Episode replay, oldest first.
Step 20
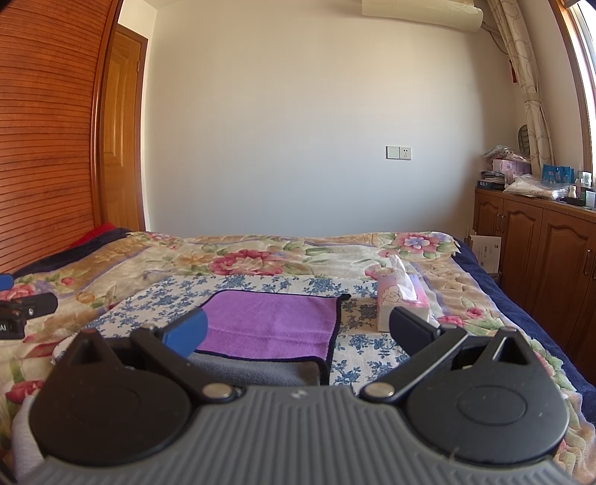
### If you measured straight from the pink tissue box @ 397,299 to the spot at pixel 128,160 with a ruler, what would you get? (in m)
2.04 m

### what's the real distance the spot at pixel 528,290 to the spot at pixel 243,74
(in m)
2.15 m

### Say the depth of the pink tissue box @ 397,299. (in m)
0.44 m

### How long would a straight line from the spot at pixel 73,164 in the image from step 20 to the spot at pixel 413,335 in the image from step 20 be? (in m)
1.21 m

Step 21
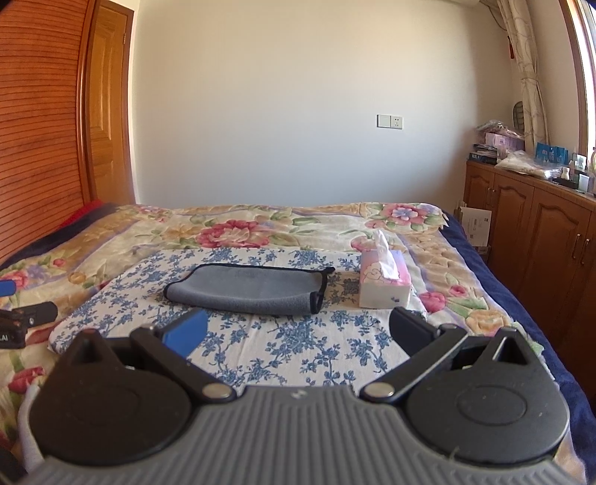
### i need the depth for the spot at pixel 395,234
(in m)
0.86 m

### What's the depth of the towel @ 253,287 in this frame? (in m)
0.52 m

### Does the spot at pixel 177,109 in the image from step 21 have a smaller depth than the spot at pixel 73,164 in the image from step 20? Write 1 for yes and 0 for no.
0

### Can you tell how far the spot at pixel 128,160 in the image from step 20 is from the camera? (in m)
1.70 m

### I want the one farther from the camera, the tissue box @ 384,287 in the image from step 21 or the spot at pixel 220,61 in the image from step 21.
the spot at pixel 220,61 in the image from step 21

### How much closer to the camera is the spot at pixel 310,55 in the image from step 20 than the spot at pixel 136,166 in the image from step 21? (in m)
0.30 m

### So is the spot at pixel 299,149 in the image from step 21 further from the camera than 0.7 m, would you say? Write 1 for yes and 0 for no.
1

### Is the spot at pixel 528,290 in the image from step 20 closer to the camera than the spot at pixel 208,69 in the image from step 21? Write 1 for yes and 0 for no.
1

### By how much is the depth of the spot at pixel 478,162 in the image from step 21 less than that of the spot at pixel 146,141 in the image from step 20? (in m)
0.39 m

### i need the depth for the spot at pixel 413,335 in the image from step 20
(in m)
0.10 m

